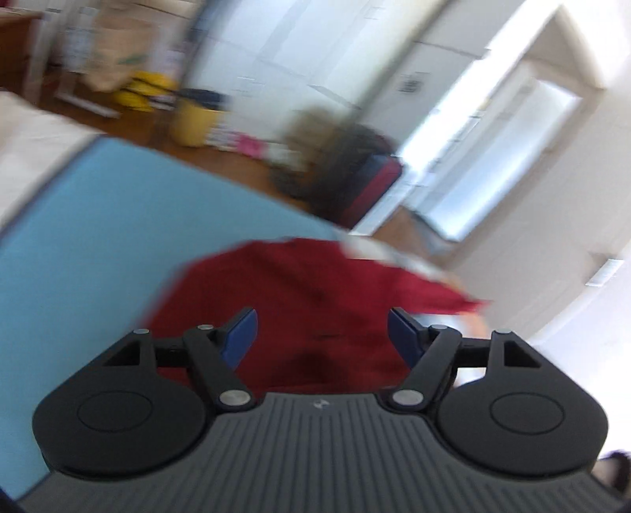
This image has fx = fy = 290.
pixel (x=318, y=166)–pixel (x=181, y=54) distance (m) ... 1.22
real distance pixel (x=357, y=163) to pixel (x=480, y=92) (m) ... 0.79
depth to pixel (x=405, y=218) (m) ... 2.57
distance from camera to pixel (x=181, y=54) (m) ... 1.31
straight-line distance pixel (x=372, y=21) to pixel (x=118, y=351) (m) ... 2.00
pixel (x=118, y=351) z-depth (m) ... 0.07
farther object (pixel (x=372, y=21) | pixel (x=357, y=163)) ... pixel (x=372, y=21)
depth of pixel (x=480, y=92) (m) ... 1.21
